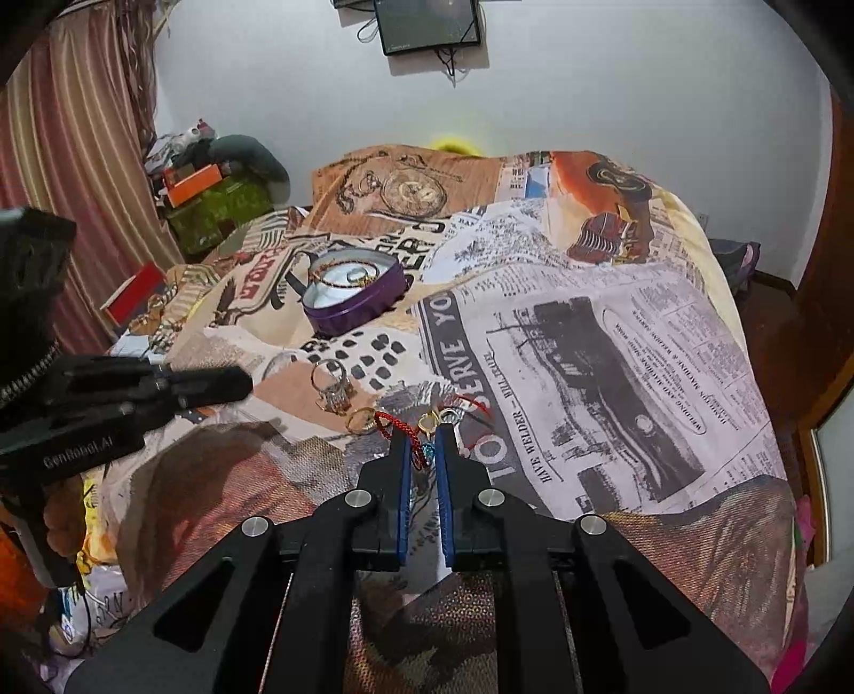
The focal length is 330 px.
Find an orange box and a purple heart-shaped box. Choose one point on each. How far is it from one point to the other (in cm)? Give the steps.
Orange box: pixel (206, 176), depth ≈ 113.7 cm
Purple heart-shaped box: pixel (333, 309), depth ≈ 28.0 cm
Difference across the image ≈ 119.0 cm
Depth difference = 113.7 - 28.0 = 85.7 cm
Total distance = sqrt(difference across the image^2 + depth difference^2) = sqrt(119.0^2 + 85.7^2) = 146.6 cm
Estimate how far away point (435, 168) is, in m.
0.64
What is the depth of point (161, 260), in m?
1.35
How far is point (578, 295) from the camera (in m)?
0.24
